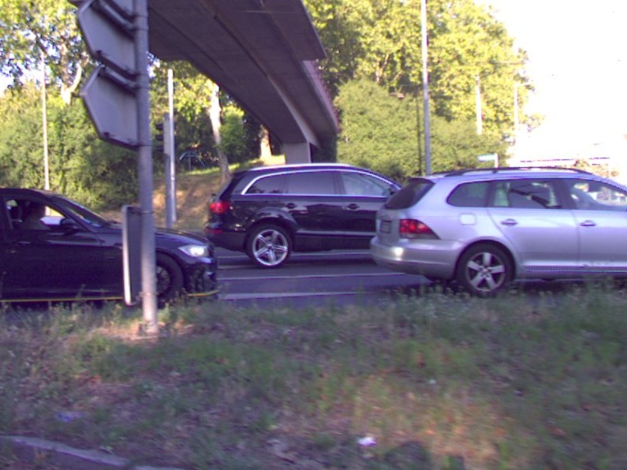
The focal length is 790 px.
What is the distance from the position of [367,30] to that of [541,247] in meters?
45.6

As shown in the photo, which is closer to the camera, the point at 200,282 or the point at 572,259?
the point at 200,282

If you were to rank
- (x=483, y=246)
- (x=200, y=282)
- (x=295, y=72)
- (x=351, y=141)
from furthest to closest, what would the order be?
1. (x=351, y=141)
2. (x=295, y=72)
3. (x=483, y=246)
4. (x=200, y=282)

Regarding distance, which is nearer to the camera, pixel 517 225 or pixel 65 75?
pixel 517 225

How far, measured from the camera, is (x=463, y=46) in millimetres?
59395

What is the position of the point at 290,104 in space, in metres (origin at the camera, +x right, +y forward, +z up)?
(-1.12, 37.17, 6.02)

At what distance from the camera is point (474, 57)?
60.2 m

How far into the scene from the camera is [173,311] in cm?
892

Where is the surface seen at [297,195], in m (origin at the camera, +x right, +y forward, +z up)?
(-0.29, 13.28, 0.64)

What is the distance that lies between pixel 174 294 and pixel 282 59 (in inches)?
821

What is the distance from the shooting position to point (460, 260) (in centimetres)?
944

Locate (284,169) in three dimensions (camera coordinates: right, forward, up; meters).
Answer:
(-0.51, 13.37, 1.08)

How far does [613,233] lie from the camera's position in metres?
9.66

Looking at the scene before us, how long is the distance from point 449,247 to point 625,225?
207cm

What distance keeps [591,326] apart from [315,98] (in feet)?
105

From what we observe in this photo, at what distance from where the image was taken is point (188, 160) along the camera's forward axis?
7659cm

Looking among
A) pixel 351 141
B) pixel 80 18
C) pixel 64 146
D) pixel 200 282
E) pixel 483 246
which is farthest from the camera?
pixel 351 141

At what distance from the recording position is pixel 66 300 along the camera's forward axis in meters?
8.78

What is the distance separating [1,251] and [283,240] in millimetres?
5450

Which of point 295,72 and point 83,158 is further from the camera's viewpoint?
point 83,158

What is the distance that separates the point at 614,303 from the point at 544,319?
113cm

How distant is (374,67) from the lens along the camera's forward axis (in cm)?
5408

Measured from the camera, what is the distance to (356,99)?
5007 centimetres
